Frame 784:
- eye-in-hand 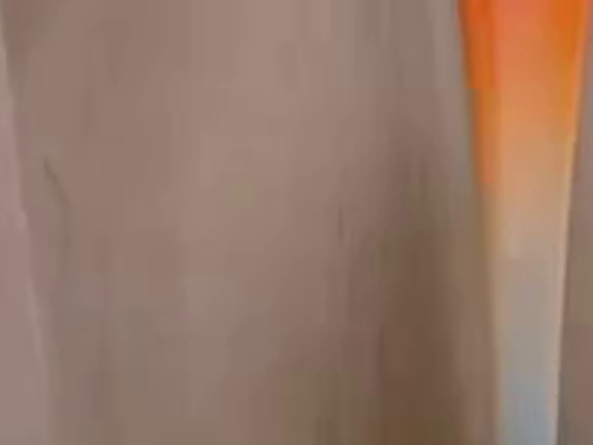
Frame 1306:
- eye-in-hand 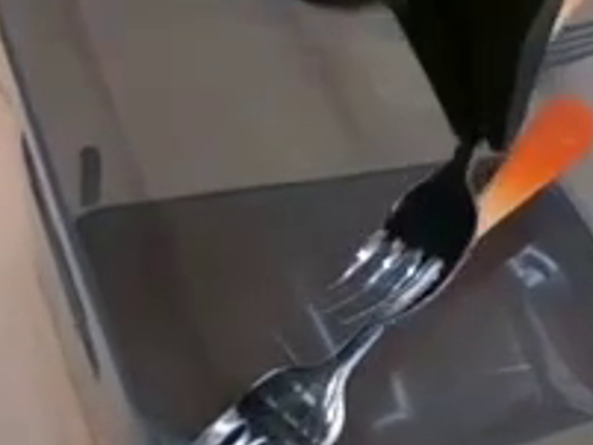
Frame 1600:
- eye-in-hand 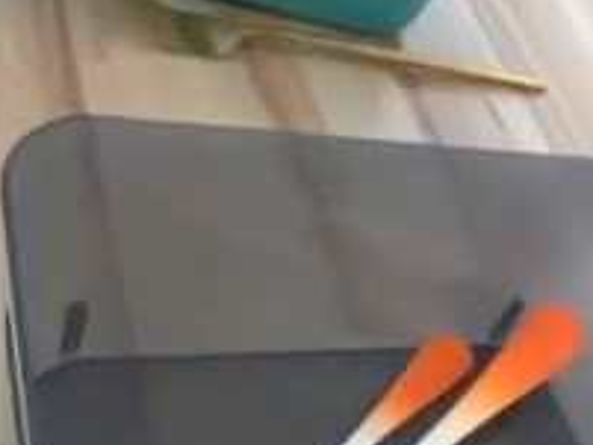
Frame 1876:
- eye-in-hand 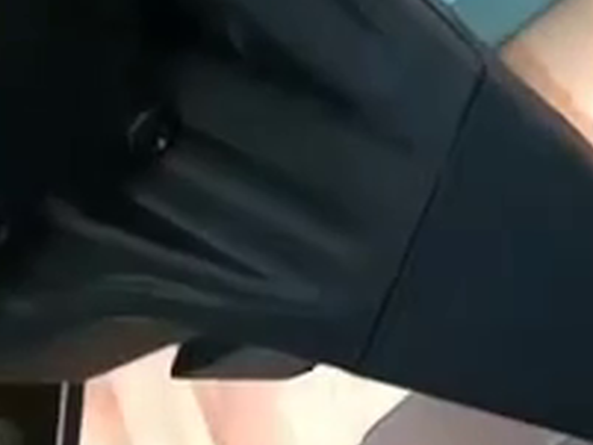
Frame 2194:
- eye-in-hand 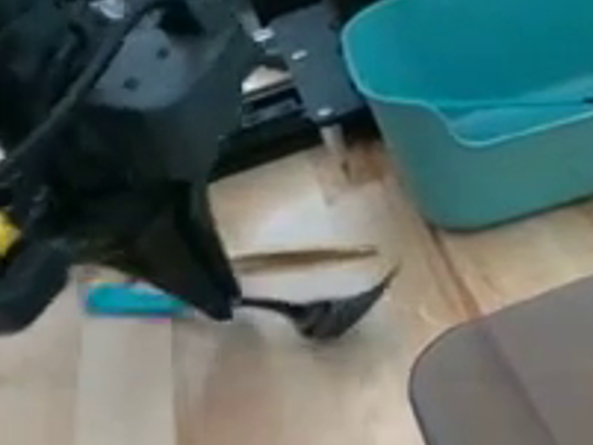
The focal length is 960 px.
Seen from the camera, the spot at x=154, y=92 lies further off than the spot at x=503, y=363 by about 7 cm.
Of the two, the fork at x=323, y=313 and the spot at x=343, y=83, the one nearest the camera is the fork at x=323, y=313.
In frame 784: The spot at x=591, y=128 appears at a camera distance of 11 cm.
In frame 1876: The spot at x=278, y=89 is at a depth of 9 cm.
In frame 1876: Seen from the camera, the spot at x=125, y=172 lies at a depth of 10 cm.
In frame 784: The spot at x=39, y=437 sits 12 cm from the camera.
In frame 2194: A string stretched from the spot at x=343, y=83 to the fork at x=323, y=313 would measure 22 cm.
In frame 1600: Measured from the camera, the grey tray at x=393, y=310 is 33 cm away.
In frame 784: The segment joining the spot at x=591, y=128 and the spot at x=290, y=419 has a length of 5 cm.
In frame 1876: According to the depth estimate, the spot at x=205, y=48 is 10 cm from the camera.
